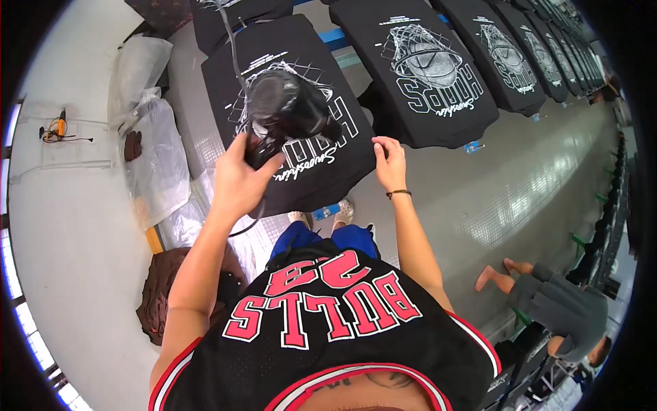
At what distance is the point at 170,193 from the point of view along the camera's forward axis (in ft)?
4.165

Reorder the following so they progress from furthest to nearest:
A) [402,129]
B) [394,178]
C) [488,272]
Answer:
[488,272], [402,129], [394,178]

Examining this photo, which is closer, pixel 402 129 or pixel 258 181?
pixel 258 181

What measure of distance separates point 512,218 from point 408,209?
5.842ft

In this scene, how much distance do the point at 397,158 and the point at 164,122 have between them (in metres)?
1.744

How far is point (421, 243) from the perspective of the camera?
393 millimetres

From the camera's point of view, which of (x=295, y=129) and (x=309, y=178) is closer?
(x=295, y=129)

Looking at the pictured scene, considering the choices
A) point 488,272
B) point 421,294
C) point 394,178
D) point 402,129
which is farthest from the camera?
point 488,272

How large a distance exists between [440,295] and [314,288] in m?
0.236

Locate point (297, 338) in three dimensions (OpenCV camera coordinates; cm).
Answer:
(-2.6, 13.8, 18.6)

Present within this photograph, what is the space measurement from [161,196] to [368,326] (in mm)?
1688

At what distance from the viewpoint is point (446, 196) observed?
1388 millimetres

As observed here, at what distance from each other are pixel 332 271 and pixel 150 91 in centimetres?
199.3

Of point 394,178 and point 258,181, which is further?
point 394,178

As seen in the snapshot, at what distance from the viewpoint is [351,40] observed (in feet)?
1.797

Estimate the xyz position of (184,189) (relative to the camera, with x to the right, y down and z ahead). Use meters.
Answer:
(-0.986, -0.118, 1.273)

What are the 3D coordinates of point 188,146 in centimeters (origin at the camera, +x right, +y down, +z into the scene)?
(-109.9, -48.6, 142.0)

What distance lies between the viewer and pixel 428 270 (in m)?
0.365

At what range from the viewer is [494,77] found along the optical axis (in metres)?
0.481

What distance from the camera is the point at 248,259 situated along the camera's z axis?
4.679 ft

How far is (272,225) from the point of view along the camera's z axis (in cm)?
143.2

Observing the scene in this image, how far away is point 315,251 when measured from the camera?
55.1 centimetres

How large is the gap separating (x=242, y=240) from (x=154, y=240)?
31.95 inches
